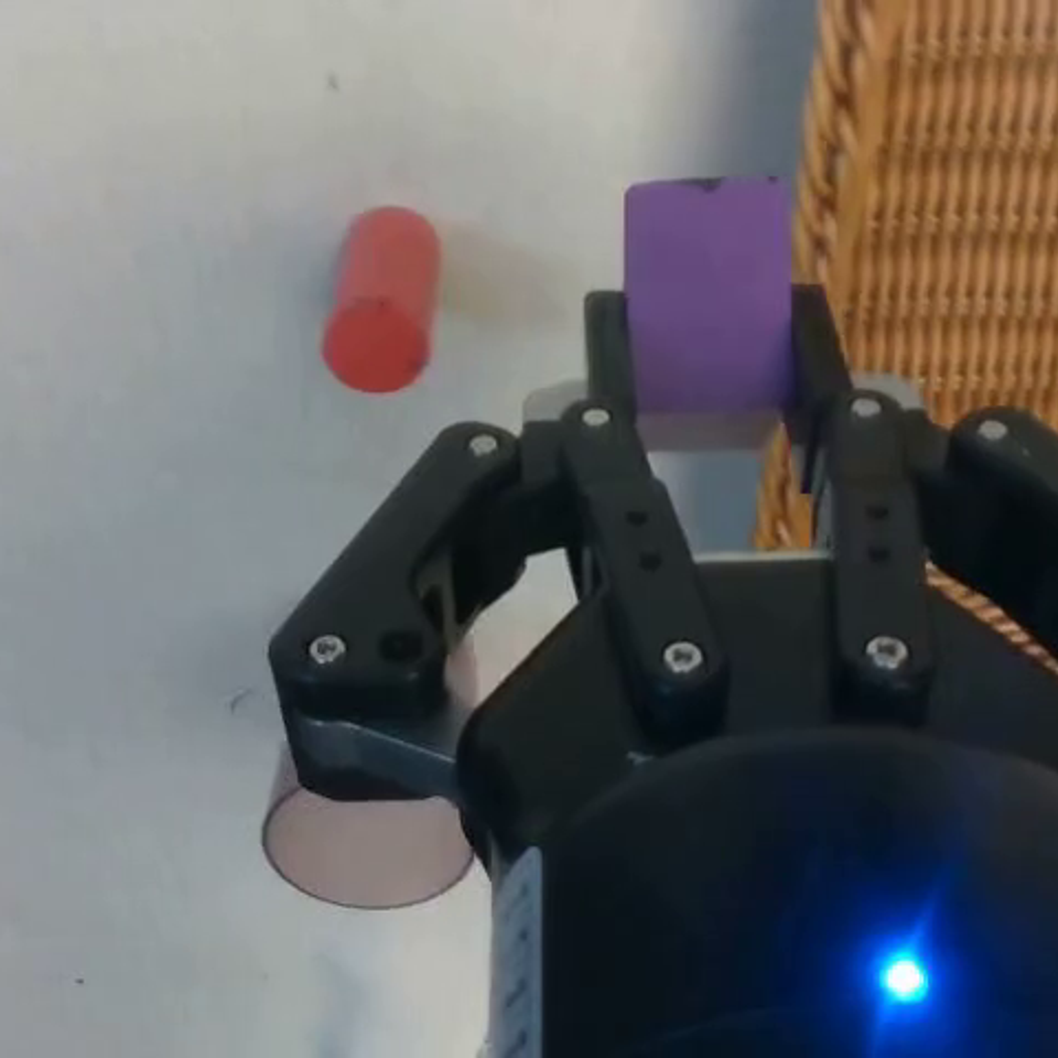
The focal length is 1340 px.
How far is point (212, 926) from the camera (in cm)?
62.5
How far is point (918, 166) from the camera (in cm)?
37.9
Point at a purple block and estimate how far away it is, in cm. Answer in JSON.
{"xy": [708, 241], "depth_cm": 21.2}
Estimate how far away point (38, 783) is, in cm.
56.3
